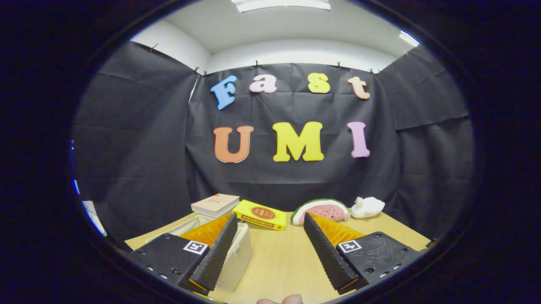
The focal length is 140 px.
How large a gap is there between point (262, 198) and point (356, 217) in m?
0.65

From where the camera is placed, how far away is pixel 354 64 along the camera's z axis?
0.92 m

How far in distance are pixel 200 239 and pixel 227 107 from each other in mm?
1134

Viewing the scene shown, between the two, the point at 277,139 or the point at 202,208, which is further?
the point at 277,139

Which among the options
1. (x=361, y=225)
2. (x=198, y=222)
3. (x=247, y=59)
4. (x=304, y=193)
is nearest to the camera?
(x=198, y=222)

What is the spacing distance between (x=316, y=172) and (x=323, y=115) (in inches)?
19.17

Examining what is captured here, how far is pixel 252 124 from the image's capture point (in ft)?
3.27

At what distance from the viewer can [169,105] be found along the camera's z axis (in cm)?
78.7

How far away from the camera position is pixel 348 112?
913 millimetres

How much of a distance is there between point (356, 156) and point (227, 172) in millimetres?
977

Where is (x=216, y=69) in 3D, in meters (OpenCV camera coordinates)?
(-0.641, -1.071, 1.112)

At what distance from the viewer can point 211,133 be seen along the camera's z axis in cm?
102.6

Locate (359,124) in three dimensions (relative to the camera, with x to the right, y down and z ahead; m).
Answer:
(0.667, -0.268, 0.889)

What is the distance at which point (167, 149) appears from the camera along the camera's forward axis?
81.1 cm

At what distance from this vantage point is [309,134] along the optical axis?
3.087 feet

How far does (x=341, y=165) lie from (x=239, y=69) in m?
1.33

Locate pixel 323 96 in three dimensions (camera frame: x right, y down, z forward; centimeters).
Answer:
(39.3, -52.8, 94.2)

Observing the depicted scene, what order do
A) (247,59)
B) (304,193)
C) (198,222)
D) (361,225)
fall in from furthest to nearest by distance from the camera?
(247,59) → (304,193) → (361,225) → (198,222)

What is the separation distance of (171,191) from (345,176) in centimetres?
133.4

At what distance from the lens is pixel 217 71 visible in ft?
3.61

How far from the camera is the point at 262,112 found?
991 millimetres

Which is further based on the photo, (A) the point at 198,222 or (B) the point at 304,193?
(B) the point at 304,193

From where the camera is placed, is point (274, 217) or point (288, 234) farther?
point (274, 217)
